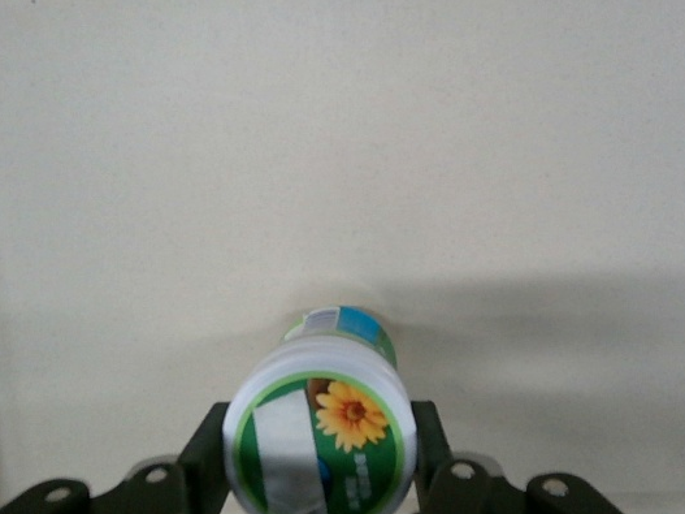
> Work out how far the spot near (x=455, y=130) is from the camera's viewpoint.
211 mm
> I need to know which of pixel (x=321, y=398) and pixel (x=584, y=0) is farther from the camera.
Pixel (x=584, y=0)
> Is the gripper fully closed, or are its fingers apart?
Its fingers are apart
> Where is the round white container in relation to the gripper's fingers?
Between the two fingers
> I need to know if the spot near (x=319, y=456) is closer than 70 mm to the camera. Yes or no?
No
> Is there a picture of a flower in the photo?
Yes, there is
